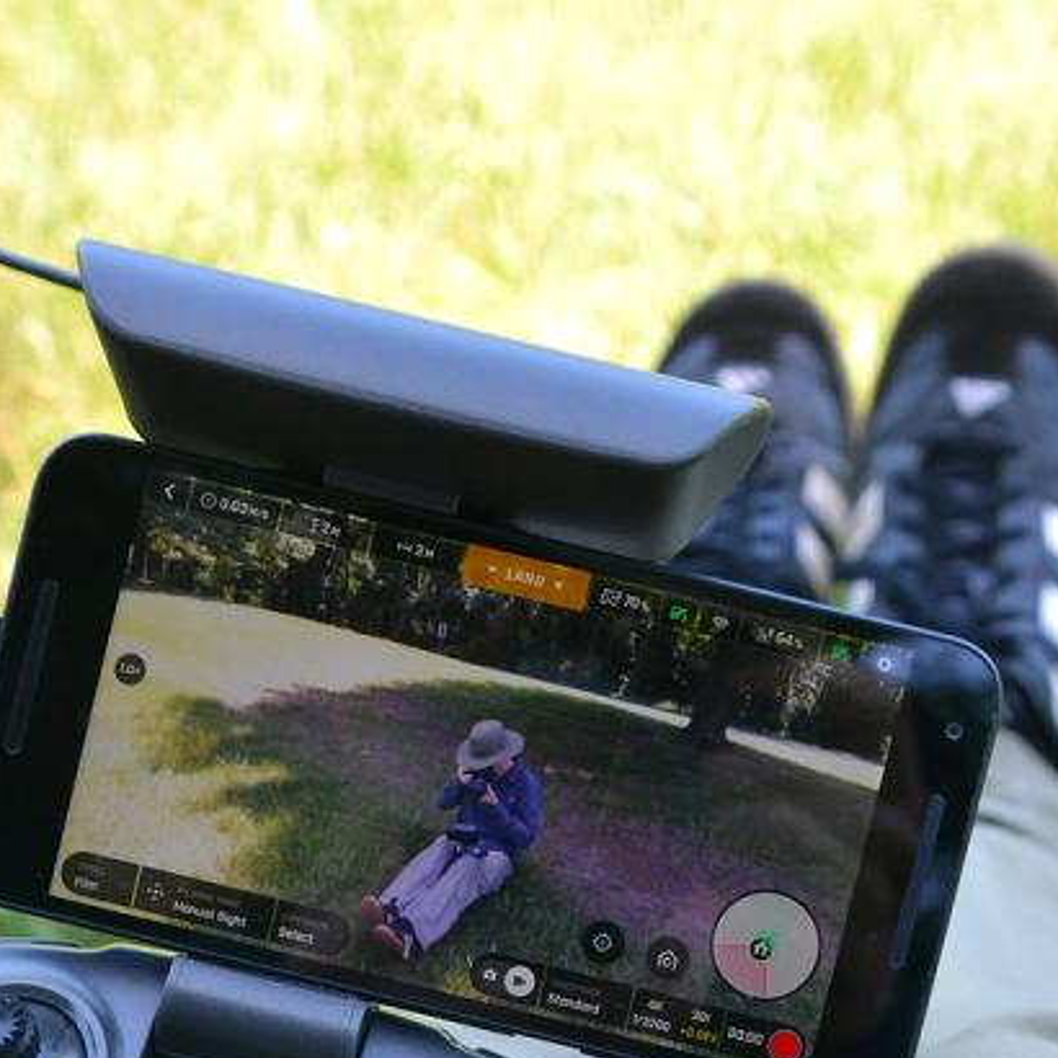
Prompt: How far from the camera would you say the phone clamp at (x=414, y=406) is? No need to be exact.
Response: 39 centimetres

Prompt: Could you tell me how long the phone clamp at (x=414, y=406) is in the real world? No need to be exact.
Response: 10 centimetres

